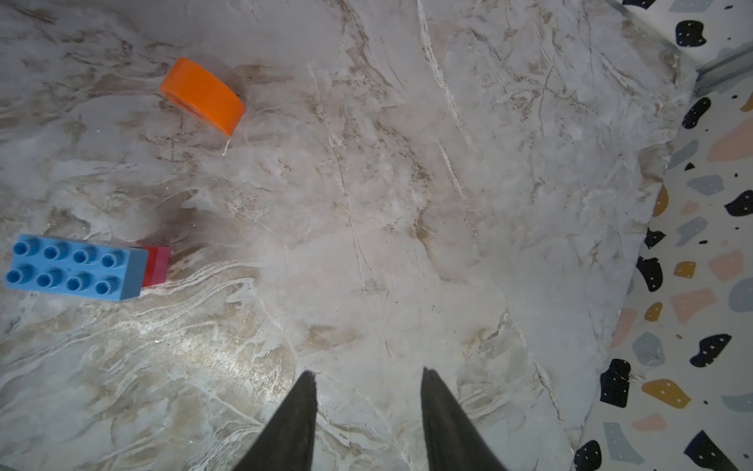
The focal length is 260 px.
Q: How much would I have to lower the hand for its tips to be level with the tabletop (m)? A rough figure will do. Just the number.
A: 0.18
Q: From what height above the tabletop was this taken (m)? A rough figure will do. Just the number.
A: 0.28
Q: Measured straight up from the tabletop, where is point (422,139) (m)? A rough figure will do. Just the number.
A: 0.00
